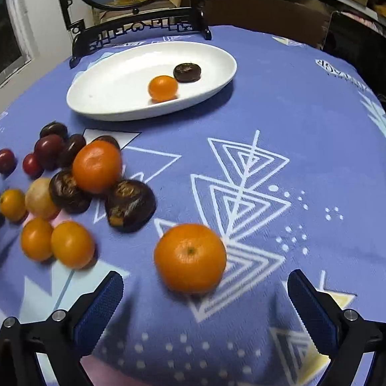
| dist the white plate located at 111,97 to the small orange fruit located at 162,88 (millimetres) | 99 |
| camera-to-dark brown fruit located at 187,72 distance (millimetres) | 235 |
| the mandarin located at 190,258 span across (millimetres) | 45 |
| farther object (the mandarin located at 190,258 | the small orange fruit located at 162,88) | small orange fruit |
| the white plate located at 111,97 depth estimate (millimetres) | 241 |
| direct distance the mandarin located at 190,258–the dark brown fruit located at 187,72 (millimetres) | 254 |
